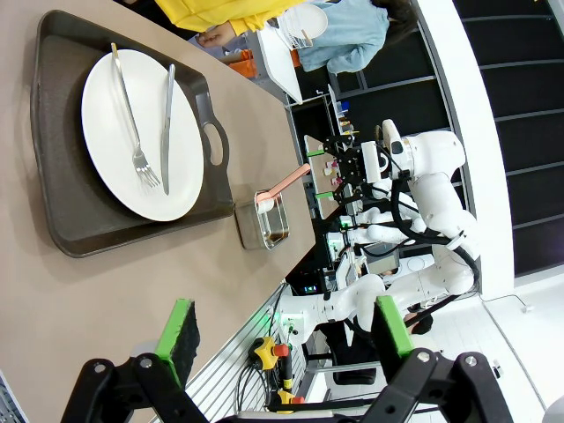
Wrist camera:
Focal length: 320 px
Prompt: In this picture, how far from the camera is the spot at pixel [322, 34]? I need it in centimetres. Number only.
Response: 175.0

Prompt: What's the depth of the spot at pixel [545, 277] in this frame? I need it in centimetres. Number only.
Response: 383.0

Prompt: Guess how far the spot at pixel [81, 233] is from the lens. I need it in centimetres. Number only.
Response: 30.0

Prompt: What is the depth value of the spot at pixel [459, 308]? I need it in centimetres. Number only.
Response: 410.8

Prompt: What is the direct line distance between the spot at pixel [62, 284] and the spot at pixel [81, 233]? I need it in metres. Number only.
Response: 0.061

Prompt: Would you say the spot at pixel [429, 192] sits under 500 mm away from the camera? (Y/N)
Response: N

